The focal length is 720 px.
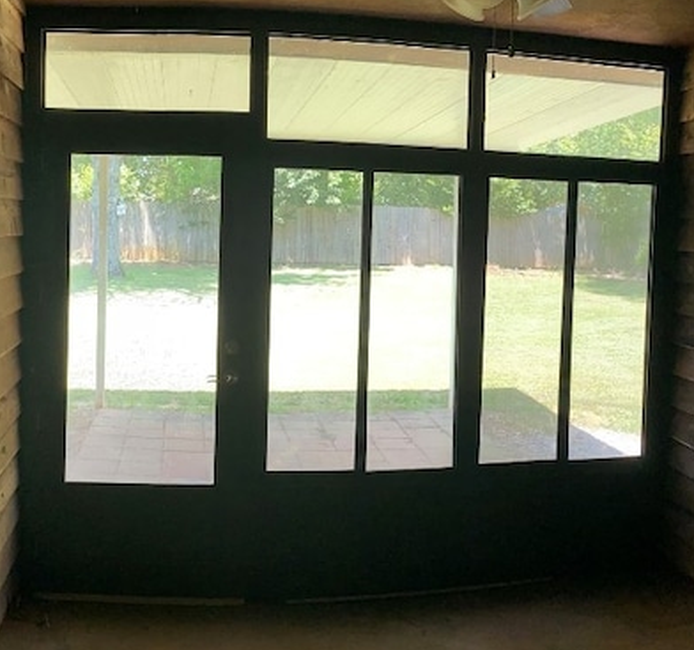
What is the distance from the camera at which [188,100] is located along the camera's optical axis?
308 centimetres

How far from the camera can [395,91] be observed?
3.29m

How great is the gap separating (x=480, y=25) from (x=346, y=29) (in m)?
0.62

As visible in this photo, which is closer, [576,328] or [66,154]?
[66,154]

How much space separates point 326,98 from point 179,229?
0.89m

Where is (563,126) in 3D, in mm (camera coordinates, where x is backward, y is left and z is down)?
(-3479, -1048, -966)

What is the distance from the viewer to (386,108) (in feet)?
10.8

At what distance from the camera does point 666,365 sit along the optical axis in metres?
3.78

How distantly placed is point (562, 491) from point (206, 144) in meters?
2.40

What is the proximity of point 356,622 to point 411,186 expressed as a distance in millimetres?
1958

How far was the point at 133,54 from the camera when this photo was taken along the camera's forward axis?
3.07 meters

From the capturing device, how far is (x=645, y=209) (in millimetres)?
3671

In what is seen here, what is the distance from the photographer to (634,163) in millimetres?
3594

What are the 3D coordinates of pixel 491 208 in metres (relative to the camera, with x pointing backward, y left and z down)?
(-3.42, -0.68, -0.56)

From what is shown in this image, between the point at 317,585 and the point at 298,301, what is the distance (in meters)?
1.31

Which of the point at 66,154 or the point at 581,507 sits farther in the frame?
the point at 581,507

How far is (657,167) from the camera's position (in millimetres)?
3631

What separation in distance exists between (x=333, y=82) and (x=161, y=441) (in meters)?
1.82

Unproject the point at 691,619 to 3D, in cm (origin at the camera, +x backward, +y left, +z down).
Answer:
(-332, -152, 129)

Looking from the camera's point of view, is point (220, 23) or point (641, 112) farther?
point (641, 112)

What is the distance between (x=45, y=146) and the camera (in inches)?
119
